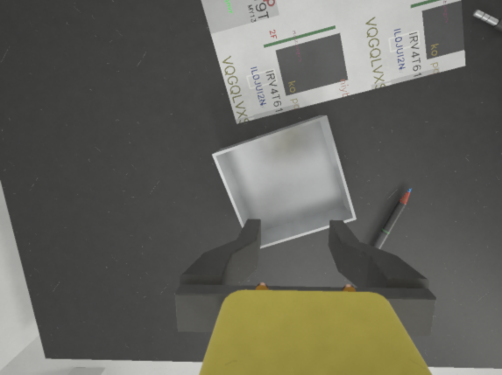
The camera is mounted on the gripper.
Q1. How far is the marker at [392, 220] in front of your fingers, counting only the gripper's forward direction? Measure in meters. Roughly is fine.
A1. Approx. 0.15 meters

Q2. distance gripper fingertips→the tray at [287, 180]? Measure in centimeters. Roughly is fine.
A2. Approx. 15 centimeters

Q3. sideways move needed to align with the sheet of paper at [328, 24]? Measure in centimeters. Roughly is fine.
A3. Right by 5 centimeters

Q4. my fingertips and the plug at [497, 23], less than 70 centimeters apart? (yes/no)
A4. Yes

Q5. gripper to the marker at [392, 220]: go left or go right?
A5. Right

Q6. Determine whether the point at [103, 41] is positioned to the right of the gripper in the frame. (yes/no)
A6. No

